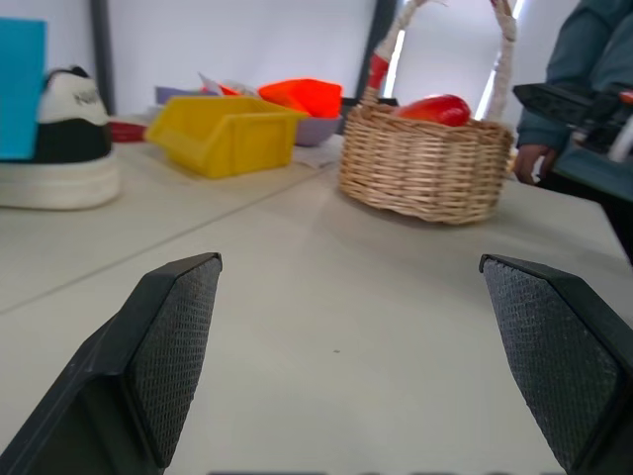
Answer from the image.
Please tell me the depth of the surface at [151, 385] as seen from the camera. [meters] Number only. 0.063
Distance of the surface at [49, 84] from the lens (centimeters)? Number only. 31.3
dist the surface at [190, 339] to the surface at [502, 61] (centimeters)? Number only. 48.9
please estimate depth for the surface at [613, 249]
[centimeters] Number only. 45.1
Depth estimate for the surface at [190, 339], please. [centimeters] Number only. 8.0
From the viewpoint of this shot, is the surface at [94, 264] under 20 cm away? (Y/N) N
